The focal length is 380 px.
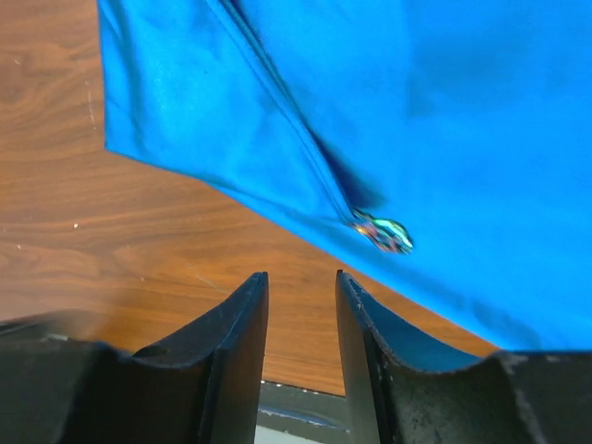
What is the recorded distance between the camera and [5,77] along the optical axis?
1.014 ft

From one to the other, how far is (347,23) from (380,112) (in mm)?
48

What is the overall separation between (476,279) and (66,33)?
1.057ft

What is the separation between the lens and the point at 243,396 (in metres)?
0.084

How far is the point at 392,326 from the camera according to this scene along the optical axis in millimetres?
88

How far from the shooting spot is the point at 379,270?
0.889ft

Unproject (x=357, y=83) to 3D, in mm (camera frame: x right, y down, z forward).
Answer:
(33, -75, 204)

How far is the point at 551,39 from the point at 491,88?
0.029 m

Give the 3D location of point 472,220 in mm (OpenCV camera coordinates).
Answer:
(106, -1, 225)

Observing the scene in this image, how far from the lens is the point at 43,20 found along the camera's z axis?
26.2 centimetres

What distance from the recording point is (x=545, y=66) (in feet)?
0.551

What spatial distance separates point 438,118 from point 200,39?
0.462 feet

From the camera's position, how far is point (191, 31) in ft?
0.720

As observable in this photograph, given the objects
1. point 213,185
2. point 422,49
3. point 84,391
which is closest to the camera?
point 84,391

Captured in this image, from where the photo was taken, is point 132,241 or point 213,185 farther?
point 132,241

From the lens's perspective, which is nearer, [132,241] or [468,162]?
[468,162]

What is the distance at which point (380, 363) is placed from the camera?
6.3 cm

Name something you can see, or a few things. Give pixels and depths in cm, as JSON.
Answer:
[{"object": "napkin", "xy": [422, 110], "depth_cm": 20.0}]
